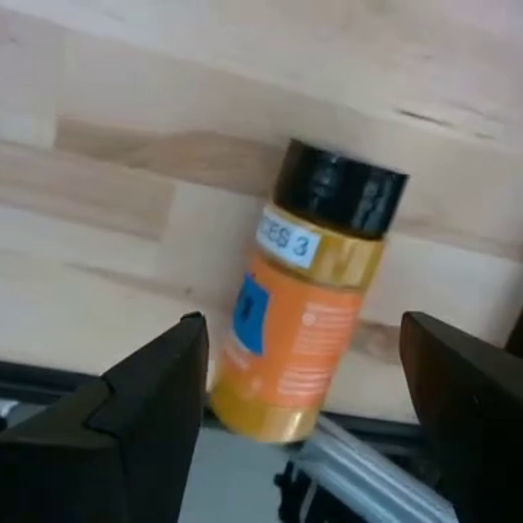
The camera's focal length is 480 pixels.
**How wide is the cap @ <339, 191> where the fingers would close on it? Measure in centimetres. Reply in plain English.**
About 2.3 cm across.

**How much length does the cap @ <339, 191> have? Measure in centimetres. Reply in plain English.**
4.2 cm.

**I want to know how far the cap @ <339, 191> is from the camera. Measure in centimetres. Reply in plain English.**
The depth is 15.5 cm.

